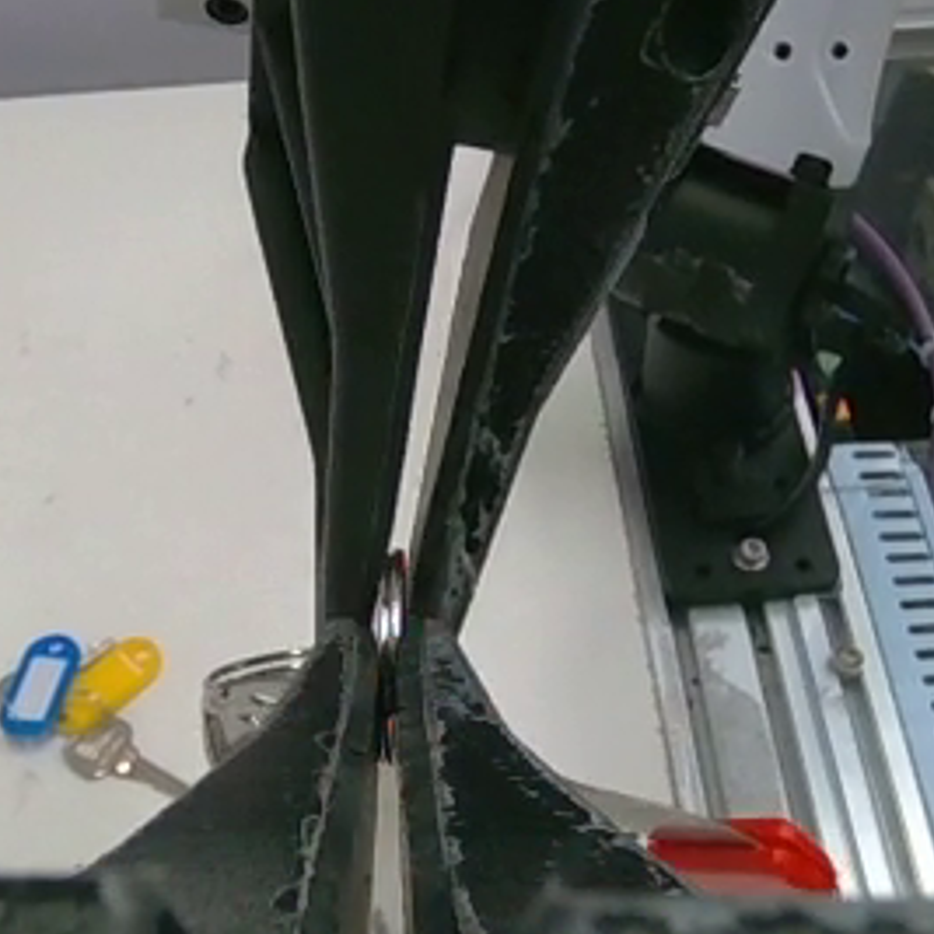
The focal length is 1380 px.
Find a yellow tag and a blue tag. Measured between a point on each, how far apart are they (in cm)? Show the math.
Yellow tag: at (120, 676), depth ~ 52.6 cm
Blue tag: at (40, 680), depth ~ 52.6 cm
Offset across the image ~ 3.1 cm
Depth offset = 52.6 - 52.6 = 0.0 cm
Distance = sqrt(offset across the image**2 + depth offset**2) = sqrt(3.1**2 + 0.0**2) = 3.1 cm
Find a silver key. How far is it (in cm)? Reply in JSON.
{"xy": [103, 750], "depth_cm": 51.1}
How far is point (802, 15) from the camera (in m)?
0.446
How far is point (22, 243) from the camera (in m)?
0.674
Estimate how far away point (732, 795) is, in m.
0.495
